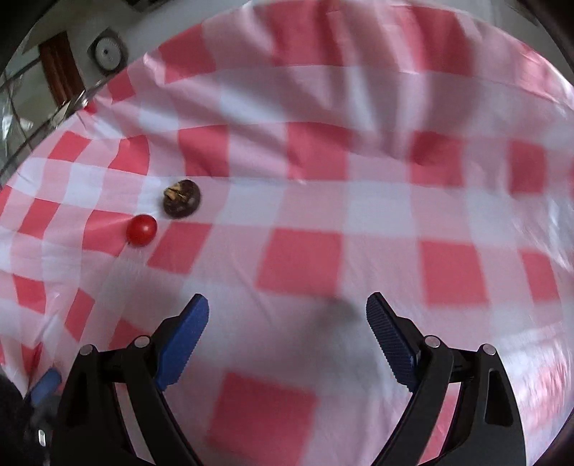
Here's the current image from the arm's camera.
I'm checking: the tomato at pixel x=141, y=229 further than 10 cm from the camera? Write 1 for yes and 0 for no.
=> 1
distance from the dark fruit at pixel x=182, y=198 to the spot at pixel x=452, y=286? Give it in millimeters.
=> Roughly 237 mm.
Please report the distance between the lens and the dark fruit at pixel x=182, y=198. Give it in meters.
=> I'd say 0.193 m.
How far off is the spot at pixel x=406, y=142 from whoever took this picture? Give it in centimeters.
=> About 16.0 cm from the camera.
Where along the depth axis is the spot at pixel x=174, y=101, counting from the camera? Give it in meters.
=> About 0.165 m from the camera.
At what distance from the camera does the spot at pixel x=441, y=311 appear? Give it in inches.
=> Somewhere near 4.3 in.
